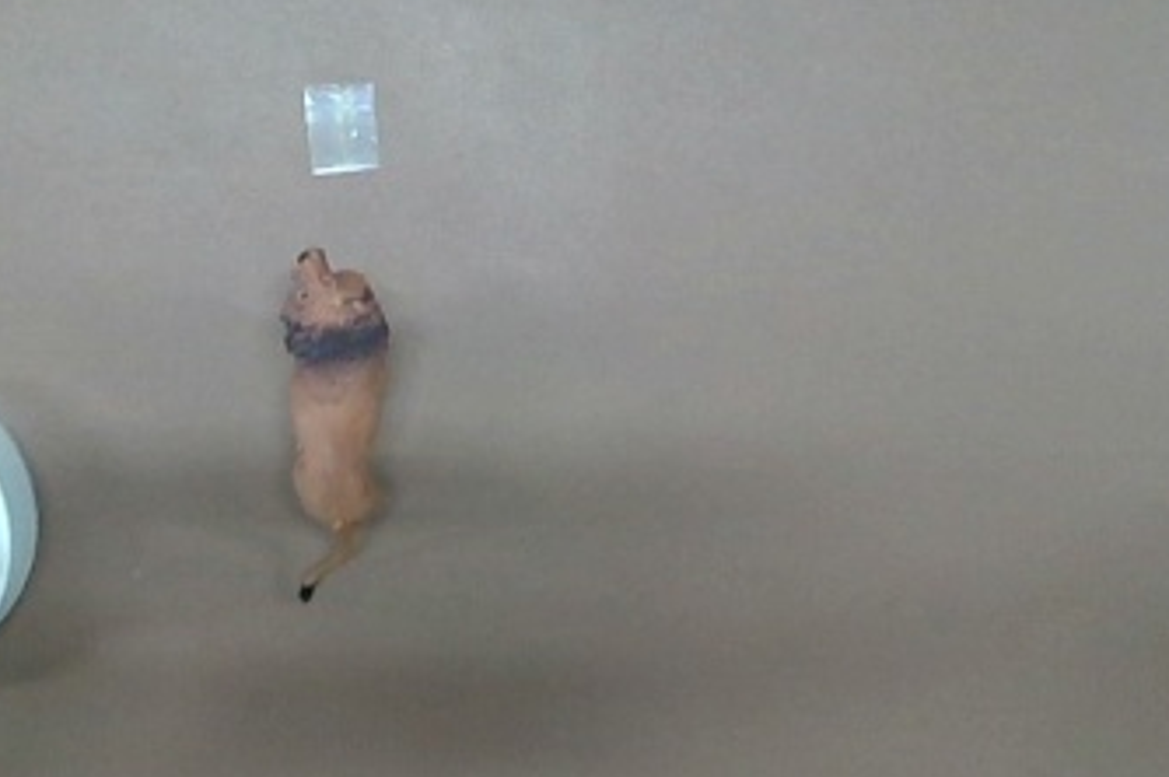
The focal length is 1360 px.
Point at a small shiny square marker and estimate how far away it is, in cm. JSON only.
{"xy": [337, 110], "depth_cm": 47.1}
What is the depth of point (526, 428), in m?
0.493
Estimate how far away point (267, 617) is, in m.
0.505
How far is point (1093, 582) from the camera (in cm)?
50.7
